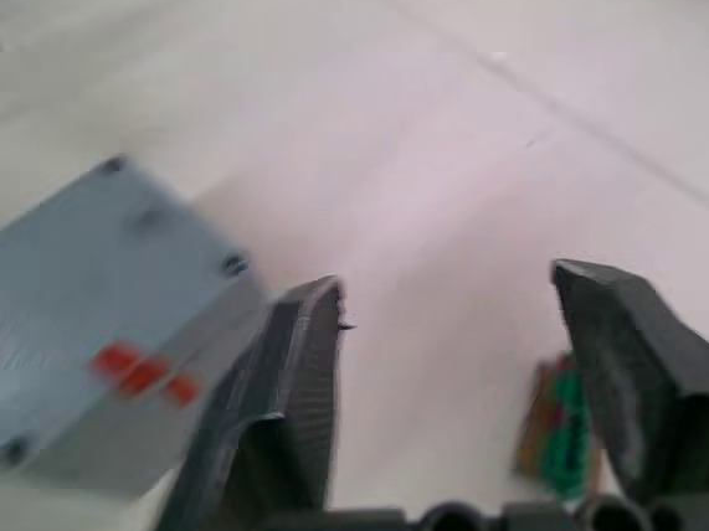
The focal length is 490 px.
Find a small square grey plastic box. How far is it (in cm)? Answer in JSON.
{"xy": [130, 307], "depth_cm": 11.7}
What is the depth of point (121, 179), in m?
0.14
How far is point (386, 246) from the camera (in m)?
0.18
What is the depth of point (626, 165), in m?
0.20
